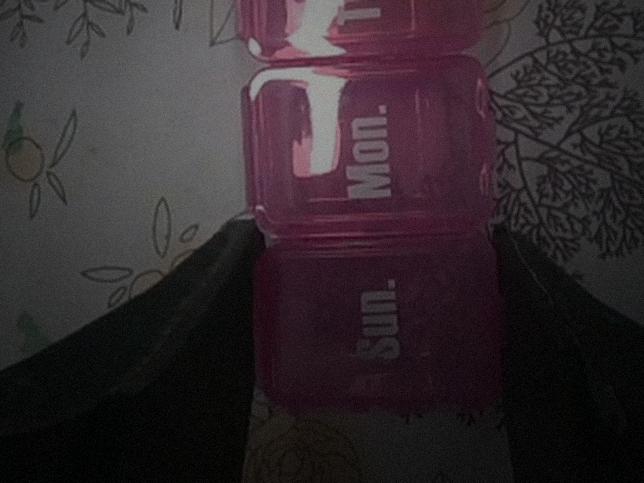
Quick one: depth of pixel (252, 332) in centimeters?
13.8

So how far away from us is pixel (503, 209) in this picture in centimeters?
15.1

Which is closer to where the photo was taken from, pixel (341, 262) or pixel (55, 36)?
pixel (341, 262)

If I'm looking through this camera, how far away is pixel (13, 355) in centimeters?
17.1

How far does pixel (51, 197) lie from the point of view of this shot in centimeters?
16.6

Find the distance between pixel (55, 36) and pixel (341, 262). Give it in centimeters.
7.5

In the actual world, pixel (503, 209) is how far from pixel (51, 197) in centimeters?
8.7

